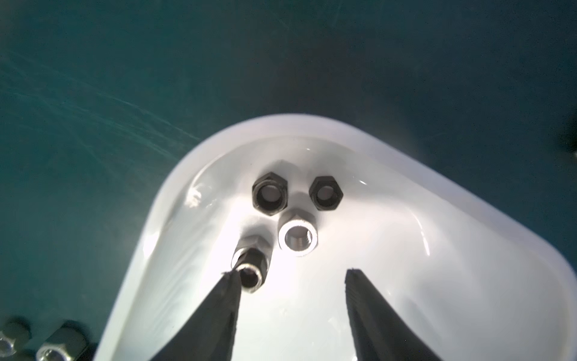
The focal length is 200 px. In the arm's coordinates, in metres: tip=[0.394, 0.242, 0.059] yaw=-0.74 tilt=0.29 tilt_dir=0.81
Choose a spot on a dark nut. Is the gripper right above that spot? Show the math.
Dark nut: at (250, 271)
Spot straight below the gripper: (295, 259)
Gap right in the picture ≈ -0.026 m
Gap up in the picture ≈ -0.002 m
Picture right, in the arm's axes = (cos(yaw), sin(yaw)) = (cos(-0.74), sin(-0.74)) = (0.738, -0.674)
Picture up, in the arm's axes = (-sin(yaw), cos(yaw)) = (0.674, 0.738)
Move = gap right × picture right + gap up × picture up = -0.026 × (0.738, -0.674) + (-0.002) × (0.674, 0.738) = (-0.021, 0.016) m
Goal = tip + move = (0.394, 0.242) + (-0.021, 0.016) = (0.373, 0.258) m
Distance to move = √((-0.021)² + 0.016²) = 0.026 m
Lined up (within 0.02 m)? 0.026 ≥ 0.02, so no
